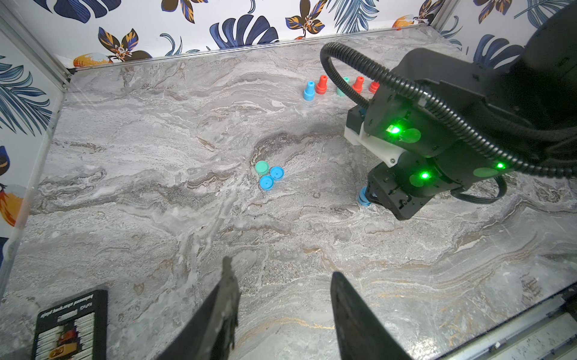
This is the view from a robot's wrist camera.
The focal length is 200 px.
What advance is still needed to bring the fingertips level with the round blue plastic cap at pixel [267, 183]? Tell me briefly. 26cm from the fingertips.
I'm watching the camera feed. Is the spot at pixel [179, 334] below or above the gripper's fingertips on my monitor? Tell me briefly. The spot at pixel [179, 334] appears below the gripper's fingertips in the image.
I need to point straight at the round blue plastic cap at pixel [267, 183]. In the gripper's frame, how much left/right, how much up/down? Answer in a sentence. Move 3cm left and 10cm down.
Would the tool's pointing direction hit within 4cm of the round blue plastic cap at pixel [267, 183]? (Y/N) N
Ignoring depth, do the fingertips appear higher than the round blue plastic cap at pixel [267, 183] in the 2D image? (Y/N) N.
